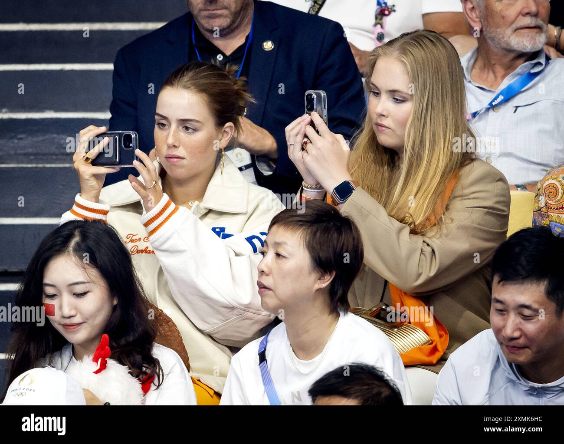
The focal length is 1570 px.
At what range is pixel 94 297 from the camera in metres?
4.21

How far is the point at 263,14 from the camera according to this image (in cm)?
623

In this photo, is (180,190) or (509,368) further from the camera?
(180,190)

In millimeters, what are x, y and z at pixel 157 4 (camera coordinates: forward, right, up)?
(7371, -585, 1025)

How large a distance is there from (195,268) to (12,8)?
3.06 m

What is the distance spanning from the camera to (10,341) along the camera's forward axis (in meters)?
4.46

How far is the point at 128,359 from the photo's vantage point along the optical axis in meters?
4.16

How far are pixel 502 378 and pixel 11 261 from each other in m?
2.77

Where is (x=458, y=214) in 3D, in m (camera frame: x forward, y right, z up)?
(4.53, 0.51, 0.02)

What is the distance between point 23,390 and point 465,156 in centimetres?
169

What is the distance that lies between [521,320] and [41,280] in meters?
1.30

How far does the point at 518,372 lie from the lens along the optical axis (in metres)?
3.98

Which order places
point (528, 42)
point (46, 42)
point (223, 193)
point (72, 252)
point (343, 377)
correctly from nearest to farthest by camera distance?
point (343, 377)
point (72, 252)
point (223, 193)
point (528, 42)
point (46, 42)

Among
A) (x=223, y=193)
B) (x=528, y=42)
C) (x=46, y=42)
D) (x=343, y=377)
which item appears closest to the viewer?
(x=343, y=377)

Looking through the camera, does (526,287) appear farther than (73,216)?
No

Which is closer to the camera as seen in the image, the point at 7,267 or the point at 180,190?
the point at 180,190

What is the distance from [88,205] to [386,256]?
0.97 m

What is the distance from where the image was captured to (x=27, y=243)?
631 centimetres

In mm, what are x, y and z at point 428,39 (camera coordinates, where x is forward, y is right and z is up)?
(4875, 456, 568)

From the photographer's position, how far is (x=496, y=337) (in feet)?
12.8

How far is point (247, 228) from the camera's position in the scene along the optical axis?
5.08 metres

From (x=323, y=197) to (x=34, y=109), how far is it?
7.97 feet
